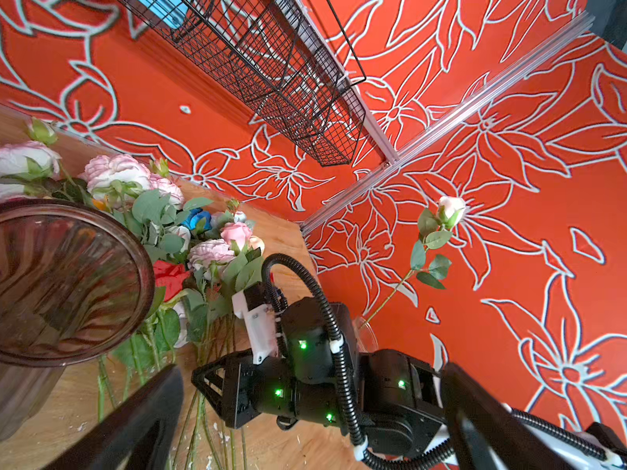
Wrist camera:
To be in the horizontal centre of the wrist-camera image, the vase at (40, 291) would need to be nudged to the right.
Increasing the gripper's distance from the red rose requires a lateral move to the right.
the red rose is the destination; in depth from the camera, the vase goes farther
